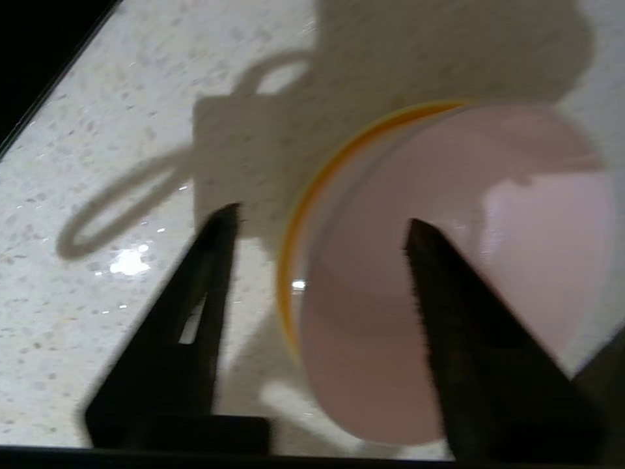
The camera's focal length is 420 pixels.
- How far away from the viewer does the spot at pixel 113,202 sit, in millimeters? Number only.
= 166
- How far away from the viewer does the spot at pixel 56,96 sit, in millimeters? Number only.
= 152
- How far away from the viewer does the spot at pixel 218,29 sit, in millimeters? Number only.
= 159
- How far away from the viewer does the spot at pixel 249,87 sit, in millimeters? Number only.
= 168
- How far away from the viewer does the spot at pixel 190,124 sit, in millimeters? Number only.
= 166
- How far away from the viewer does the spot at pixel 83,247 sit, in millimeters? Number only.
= 168
